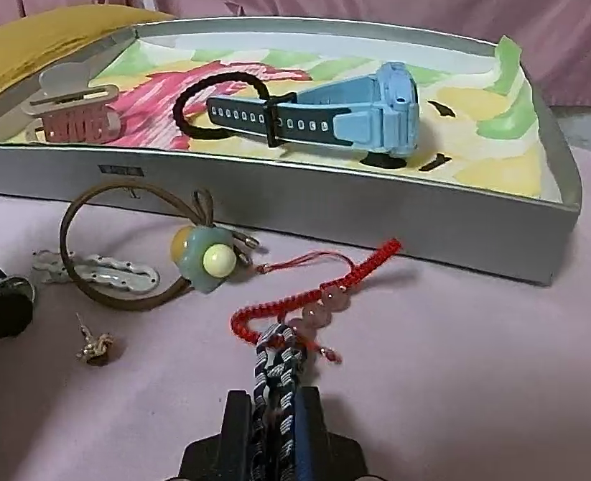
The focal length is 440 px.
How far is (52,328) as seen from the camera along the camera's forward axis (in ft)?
0.48

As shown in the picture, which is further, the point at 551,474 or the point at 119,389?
the point at 119,389

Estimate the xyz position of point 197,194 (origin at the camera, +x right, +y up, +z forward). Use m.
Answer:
(-0.036, 0.017, 0.161)

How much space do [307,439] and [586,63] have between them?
1337 millimetres

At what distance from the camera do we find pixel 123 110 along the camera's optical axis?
11.29 inches

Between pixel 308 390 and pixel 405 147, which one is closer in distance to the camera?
pixel 308 390

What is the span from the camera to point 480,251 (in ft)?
0.50

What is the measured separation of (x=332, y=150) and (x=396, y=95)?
0.05 m

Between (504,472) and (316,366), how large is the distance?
6.8cm

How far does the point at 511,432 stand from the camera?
0.12 m

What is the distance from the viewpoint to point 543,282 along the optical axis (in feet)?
0.51

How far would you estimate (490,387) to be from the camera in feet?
0.42

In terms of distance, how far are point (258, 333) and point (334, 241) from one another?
53mm

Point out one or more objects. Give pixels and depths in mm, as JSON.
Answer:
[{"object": "silver tray", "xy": [334, 210], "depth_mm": 161}, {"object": "pink cloth", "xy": [550, 382], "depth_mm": 126}]

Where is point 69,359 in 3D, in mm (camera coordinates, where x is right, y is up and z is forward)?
(-80, -41, 137)

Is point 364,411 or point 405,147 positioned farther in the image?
point 405,147

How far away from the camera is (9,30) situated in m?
0.61

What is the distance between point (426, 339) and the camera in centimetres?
14.2
